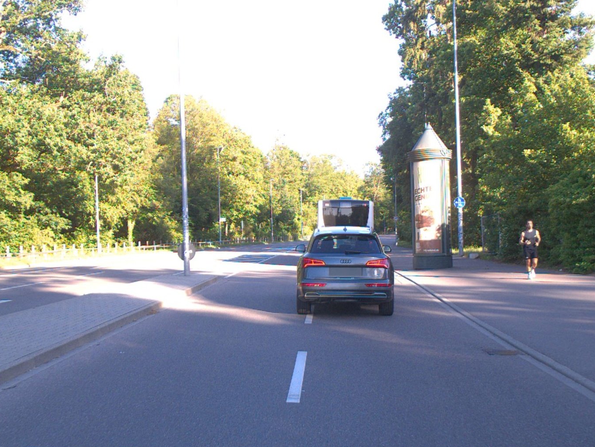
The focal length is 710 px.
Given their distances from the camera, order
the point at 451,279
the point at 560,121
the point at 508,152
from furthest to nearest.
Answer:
1. the point at 508,152
2. the point at 560,121
3. the point at 451,279

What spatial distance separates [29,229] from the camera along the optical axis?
5001 centimetres

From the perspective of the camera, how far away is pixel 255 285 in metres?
22.1

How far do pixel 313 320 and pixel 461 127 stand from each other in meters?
32.5

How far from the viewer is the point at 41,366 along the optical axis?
322 inches

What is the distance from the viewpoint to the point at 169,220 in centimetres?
7982

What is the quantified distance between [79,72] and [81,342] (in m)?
48.7

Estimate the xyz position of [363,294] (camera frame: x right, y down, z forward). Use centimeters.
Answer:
(117, 119, 1253)

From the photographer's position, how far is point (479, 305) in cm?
1530

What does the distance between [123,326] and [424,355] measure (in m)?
5.13

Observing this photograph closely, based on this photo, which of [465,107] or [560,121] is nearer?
[560,121]

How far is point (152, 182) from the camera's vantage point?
6927 centimetres

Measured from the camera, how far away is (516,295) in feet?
54.9

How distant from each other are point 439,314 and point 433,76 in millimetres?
43422

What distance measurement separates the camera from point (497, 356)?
9.48 meters

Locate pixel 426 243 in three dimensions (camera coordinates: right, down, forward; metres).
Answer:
(4.98, 0.75, 27.50)

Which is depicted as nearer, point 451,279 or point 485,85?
point 451,279

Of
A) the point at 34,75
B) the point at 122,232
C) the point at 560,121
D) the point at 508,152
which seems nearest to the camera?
the point at 560,121

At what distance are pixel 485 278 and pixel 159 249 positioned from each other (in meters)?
58.2

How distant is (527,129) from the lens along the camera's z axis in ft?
93.1

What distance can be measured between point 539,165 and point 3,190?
33437 millimetres

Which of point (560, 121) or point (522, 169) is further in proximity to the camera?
point (522, 169)

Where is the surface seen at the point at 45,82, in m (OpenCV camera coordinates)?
(-23.31, -12.43, 65.33)
